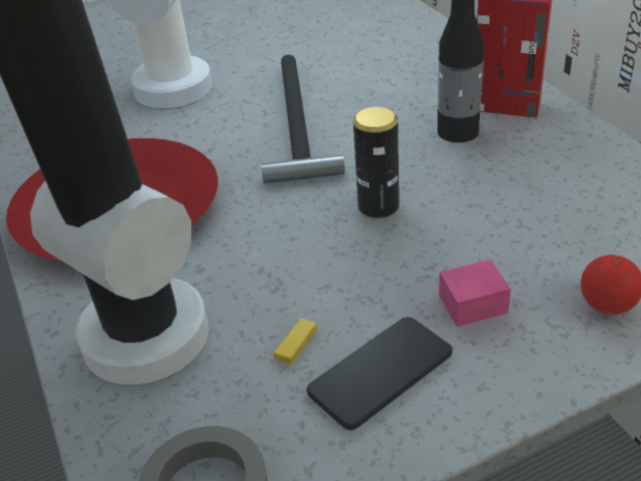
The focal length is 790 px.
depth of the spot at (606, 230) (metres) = 0.941
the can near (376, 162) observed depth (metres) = 0.933
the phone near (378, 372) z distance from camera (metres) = 0.788
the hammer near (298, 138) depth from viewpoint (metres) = 1.103
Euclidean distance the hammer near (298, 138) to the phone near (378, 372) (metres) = 0.426
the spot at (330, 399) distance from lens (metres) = 0.767
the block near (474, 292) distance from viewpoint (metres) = 0.826
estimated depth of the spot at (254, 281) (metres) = 0.920
